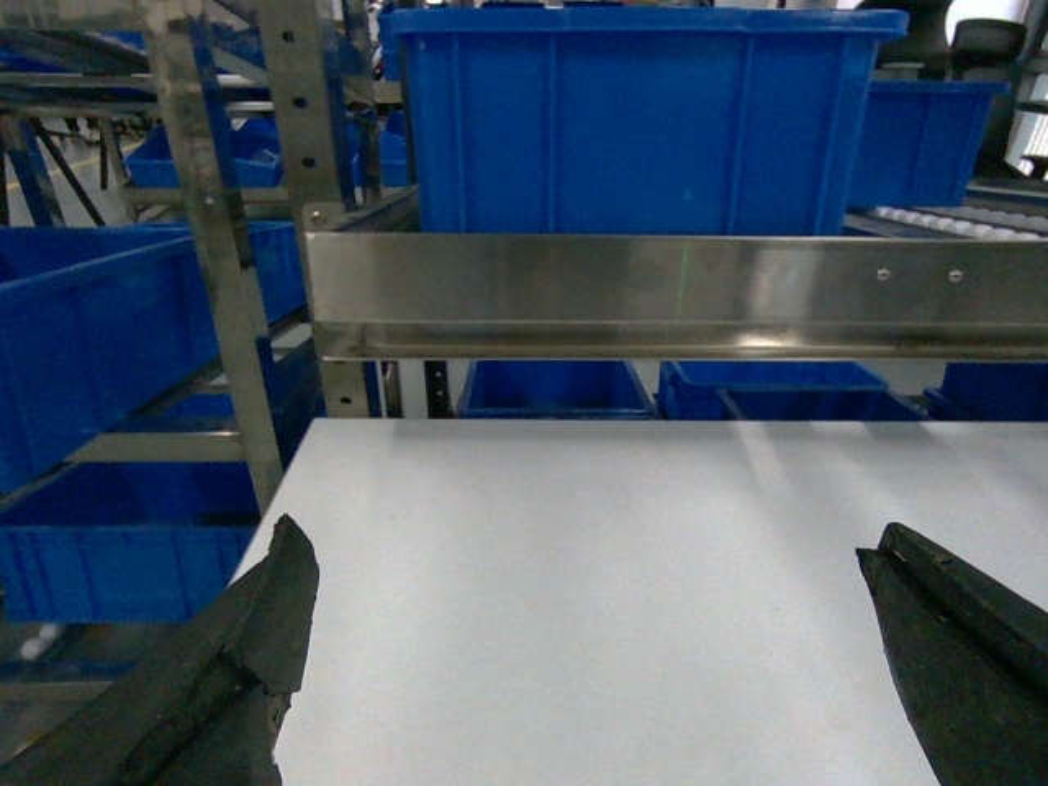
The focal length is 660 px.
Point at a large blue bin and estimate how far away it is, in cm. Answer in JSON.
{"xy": [609, 121], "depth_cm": 47.5}
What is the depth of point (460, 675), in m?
0.378
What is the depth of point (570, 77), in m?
0.462
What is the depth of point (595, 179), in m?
0.493
